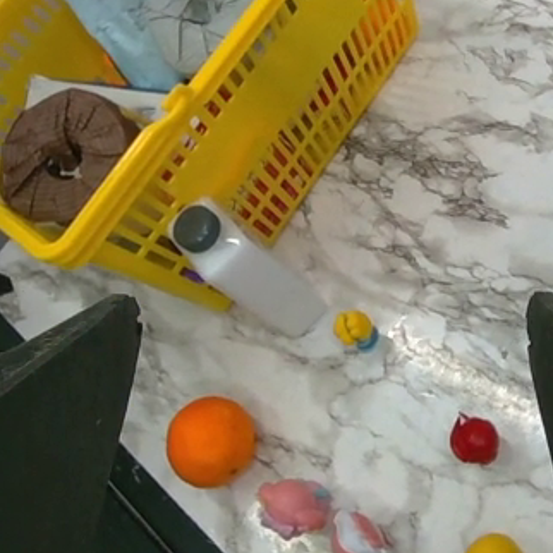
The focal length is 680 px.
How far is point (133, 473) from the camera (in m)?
0.647
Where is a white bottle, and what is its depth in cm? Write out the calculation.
Pixel: (218, 248)
Endpoints: (226, 294), (263, 249)
Size in pixels = sqrt((263 - 226)^2 + (294 - 249)^2) = 58 px
Physical size ≈ 4.7 cm
Depth = focal length * physical size / size in pixels = 680 * 4.7 / 58 = 55.1 cm
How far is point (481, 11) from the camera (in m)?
0.743
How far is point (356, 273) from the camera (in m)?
0.653
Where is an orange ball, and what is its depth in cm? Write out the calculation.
Pixel: (210, 433)
Endpoints: (211, 397), (211, 486)
Size in pixels = 486 - 397 = 89 px
Physical size ≈ 7.2 cm
Depth = focal length * physical size / size in pixels = 680 * 7.2 / 89 = 55.0 cm
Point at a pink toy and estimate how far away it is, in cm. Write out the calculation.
Pixel: (294, 510)
Endpoints: (261, 509), (330, 509)
Size in pixels = 330 - 261 = 69 px
Physical size ≈ 5.4 cm
Depth = focal length * physical size / size in pixels = 680 * 5.4 / 69 = 53.2 cm
